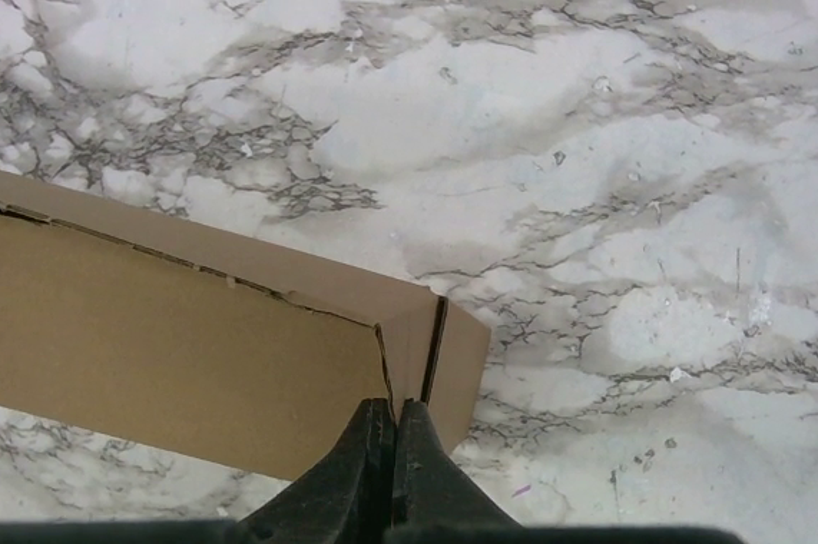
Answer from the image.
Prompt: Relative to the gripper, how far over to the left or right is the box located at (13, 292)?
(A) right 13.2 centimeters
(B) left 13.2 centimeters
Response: (B)

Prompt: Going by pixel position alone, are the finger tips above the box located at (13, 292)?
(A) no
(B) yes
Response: (A)

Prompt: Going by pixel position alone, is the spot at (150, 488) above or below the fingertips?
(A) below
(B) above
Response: (A)

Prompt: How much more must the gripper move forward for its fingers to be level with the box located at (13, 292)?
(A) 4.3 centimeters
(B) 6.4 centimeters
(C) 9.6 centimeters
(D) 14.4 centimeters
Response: (B)

